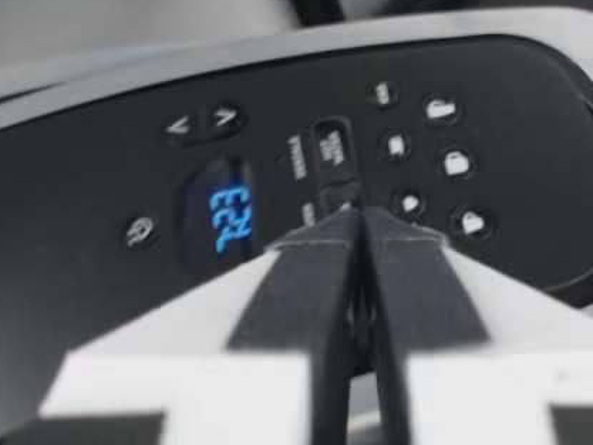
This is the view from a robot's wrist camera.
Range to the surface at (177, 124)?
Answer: 23.2cm.
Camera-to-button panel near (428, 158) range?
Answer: 21.9cm.
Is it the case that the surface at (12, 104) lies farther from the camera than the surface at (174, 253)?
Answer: Yes.
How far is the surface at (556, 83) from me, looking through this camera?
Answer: 22.5cm.
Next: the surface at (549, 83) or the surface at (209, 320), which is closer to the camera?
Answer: The surface at (209, 320).
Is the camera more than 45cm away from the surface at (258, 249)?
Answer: No.
